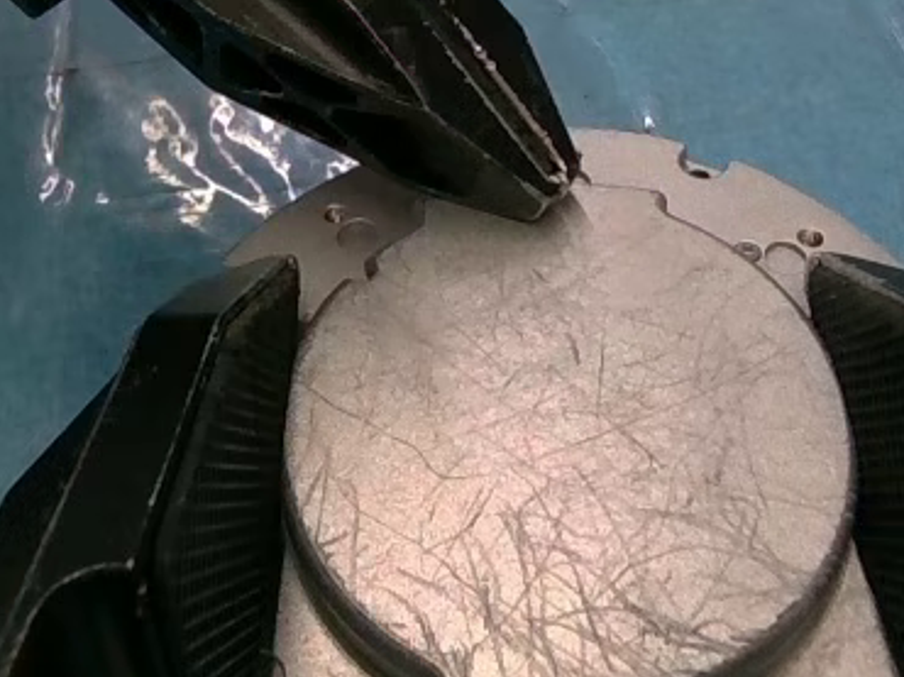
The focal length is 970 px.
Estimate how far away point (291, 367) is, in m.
0.094
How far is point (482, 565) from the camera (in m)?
0.078
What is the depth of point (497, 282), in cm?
9.8
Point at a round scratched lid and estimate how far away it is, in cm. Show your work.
Pixel: (570, 438)
Edges: (373, 277), (765, 669)
Span in the image = sqrt((765 - 373)^2 + (669 - 277)^2) = 554 px
True span ≈ 4.9 cm
Distance = focal length * true span / span in the image = 970 * 4.9 / 554 = 8.6 cm
